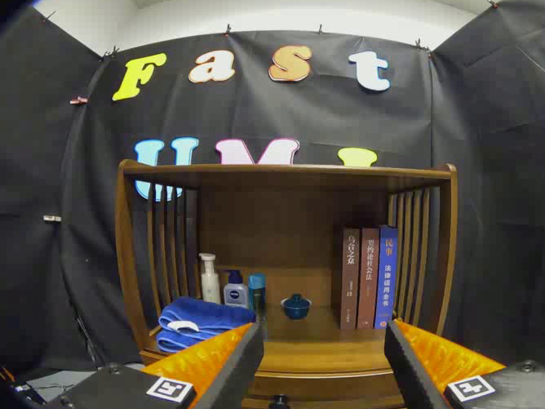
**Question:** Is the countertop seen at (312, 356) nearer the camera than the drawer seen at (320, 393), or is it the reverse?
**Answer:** The drawer.

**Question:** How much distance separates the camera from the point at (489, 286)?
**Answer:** 65.8 cm.

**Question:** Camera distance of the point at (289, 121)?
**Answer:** 107.1 cm.

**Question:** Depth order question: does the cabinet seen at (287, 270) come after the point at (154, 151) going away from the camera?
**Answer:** No.

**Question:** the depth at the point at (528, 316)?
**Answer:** 44.8 cm.

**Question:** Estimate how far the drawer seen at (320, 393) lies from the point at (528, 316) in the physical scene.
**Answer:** 68.6 cm.

